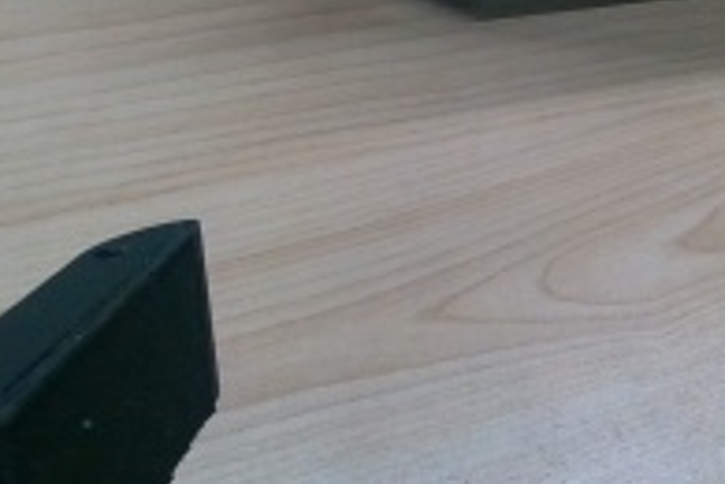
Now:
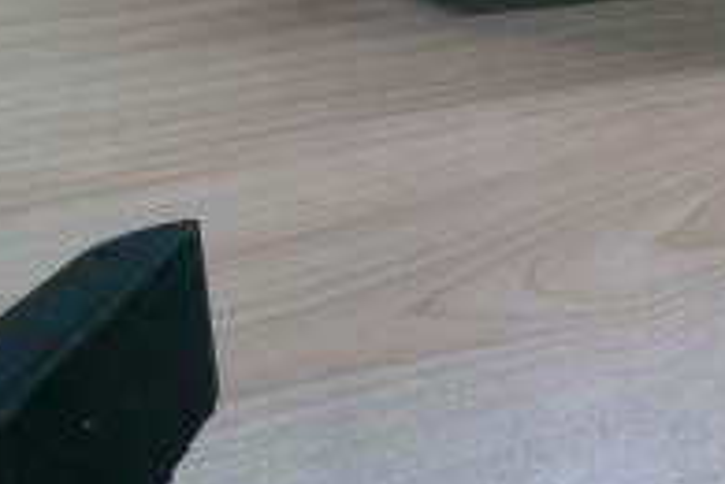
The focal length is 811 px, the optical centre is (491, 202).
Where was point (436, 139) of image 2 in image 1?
[451, 144]
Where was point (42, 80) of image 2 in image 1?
[64, 89]
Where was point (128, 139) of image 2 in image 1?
[147, 147]
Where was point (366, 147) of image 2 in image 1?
[380, 152]
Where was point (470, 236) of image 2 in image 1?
[484, 240]
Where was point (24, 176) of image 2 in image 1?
[45, 184]
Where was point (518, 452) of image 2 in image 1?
[532, 456]
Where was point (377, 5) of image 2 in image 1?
[392, 11]
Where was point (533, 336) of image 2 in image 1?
[547, 340]
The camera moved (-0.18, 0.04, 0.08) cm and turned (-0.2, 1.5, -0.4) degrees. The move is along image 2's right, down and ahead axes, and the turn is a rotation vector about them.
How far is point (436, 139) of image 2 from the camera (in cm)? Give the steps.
Same point in image 1: (451, 144)
Lens distortion: small
Without the rotation = (451, 144) rotated by (0.2, -1.5, 0.4) degrees = (430, 141)
Disparity in x = 430 - 436 = -6 px, too small to triangulate
Depth by eye ≈ 21.2 cm
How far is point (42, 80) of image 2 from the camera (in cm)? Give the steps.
Same point in image 1: (64, 89)
Lens distortion: small
Without the rotation = (64, 89) rotated by (0.2, -1.5, 0.4) degrees = (37, 81)
Disparity in x = 37 - 42 = -5 px, too small to triangulate
Depth by eye ≈ 20.7 cm
